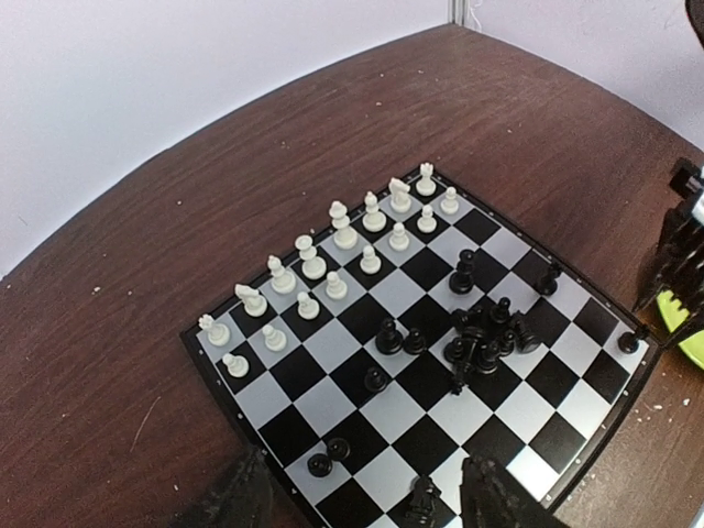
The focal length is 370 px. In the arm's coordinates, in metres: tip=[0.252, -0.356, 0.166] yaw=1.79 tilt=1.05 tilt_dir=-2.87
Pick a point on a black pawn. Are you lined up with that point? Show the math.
Black pawn: at (389, 340)
Going straight down, the gripper lands at: (385, 488)
Offset right in the picture ≈ 0.005 m
Offset up in the picture ≈ 0.098 m
Picture right, in the arm's axes = (cos(yaw), sin(yaw)) = (cos(1.79), sin(1.79)) = (-0.217, 0.976)
Picture up, in the arm's axes = (-sin(yaw), cos(yaw)) = (-0.976, -0.217)
Move = offset right × picture right + offset up × picture up = 0.005 × (-0.217, 0.976) + 0.098 × (-0.976, -0.217) = (-0.097, -0.016) m
Goal = tip + move = (0.252, -0.356) + (-0.097, -0.016) = (0.155, -0.372) m
Length of the move = √((-0.097)² + (-0.016)²) = 0.098 m
Lined up (within 0.02 m)? 0.098 ≥ 0.02, so no
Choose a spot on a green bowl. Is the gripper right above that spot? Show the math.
Green bowl: at (673, 314)
Going straight down, the gripper lands at: (385, 488)
Offset right in the picture ≈ 0.258 m
Offset up in the picture ≈ 0.105 m
Picture right, in the arm's axes = (cos(yaw), sin(yaw)) = (cos(1.79), sin(1.79)) = (-0.217, 0.976)
Picture up, in the arm's axes = (-sin(yaw), cos(yaw)) = (-0.976, -0.217)
Move = offset right × picture right + offset up × picture up = 0.258 × (-0.217, 0.976) + 0.105 × (-0.976, -0.217) = (-0.158, 0.229) m
Goal = tip + move = (0.252, -0.356) + (-0.158, 0.229) = (0.094, -0.127) m
Length of the move = √((-0.158)² + 0.229²) = 0.278 m
Lined up (within 0.02 m)? 0.278 ≥ 0.02, so no
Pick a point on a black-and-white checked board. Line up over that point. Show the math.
Black-and-white checked board: at (541, 415)
Going straight down, the gripper lands at: (385, 488)
Offset right in the picture ≈ 0.106 m
Offset up in the picture ≈ 0.040 m
Picture right, in the arm's axes = (cos(yaw), sin(yaw)) = (cos(1.79), sin(1.79)) = (-0.217, 0.976)
Picture up, in the arm's axes = (-sin(yaw), cos(yaw)) = (-0.976, -0.217)
Move = offset right × picture right + offset up × picture up = 0.106 × (-0.217, 0.976) + 0.040 × (-0.976, -0.217) = (-0.062, 0.095) m
Goal = tip + move = (0.252, -0.356) + (-0.062, 0.095) = (0.190, -0.261) m
Length of the move = √((-0.062)² + 0.095²) = 0.113 m
Lined up already (within 0.02 m)? 0.113 ≥ 0.02, so no
